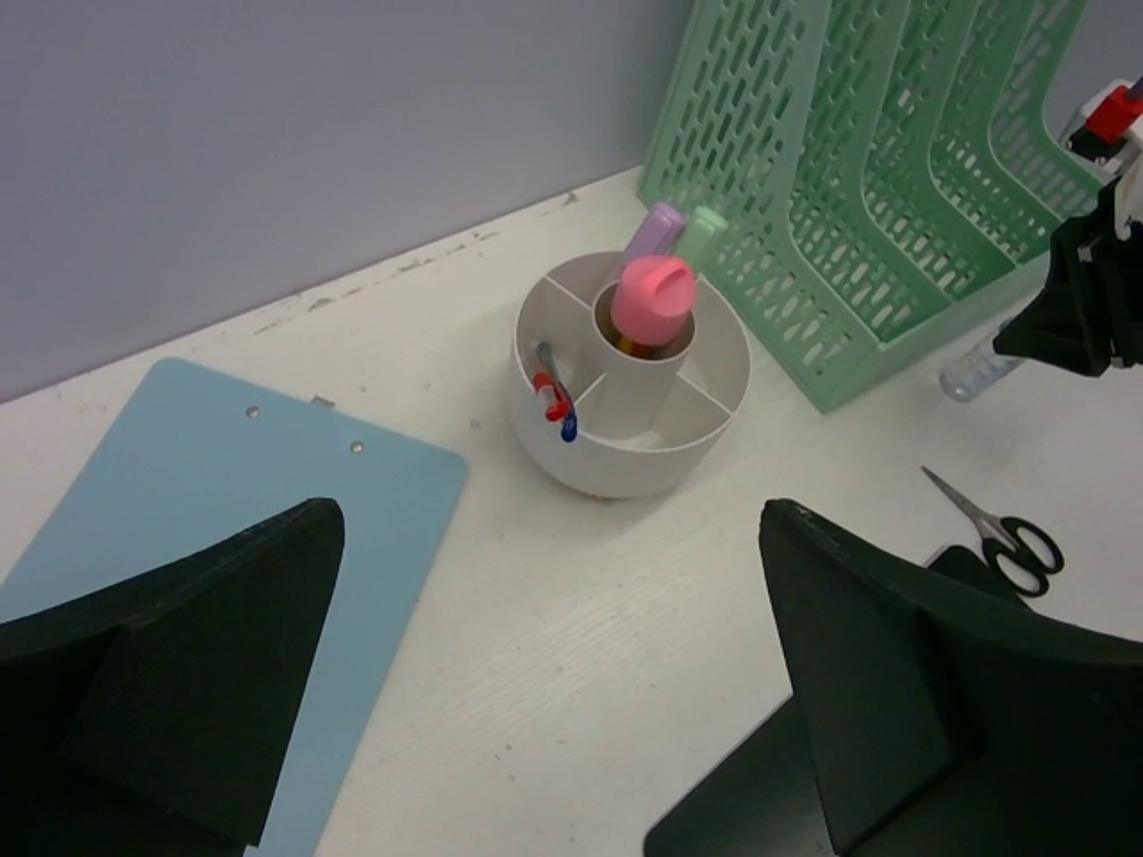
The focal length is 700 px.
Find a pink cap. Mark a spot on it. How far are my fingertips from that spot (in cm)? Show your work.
Where the fingertips would meet: at (548, 514), depth ≈ 14.9 cm
Pink cap: at (656, 293), depth ≈ 36.4 cm
Ahead = object depth - fingertip depth = 36.4 - 14.9 = 21.5 cm
Right of the fingertips ≈ 4.7 cm
Down from the fingertips ≈ -9.1 cm
Distance = √(ahead² + right² + down²) = √(21.5² + 4.7² + (-9.1)²) = 23.8 cm
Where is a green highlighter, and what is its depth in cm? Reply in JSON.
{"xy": [697, 245], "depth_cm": 42.8}
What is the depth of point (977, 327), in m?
0.61
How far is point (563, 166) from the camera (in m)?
0.58
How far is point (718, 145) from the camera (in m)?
0.51
